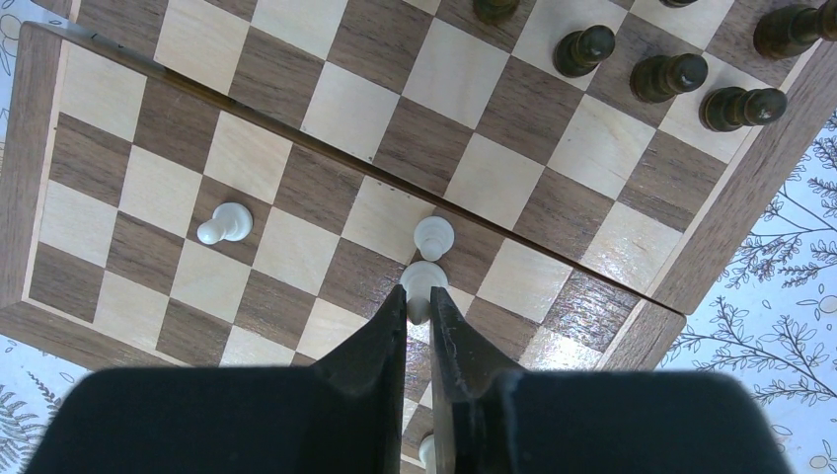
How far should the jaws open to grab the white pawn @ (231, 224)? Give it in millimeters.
15 mm
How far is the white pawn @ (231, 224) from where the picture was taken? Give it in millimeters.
168 mm
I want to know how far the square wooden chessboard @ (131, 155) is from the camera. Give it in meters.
0.173 m
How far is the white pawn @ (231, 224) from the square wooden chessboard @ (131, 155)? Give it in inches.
2.0 in
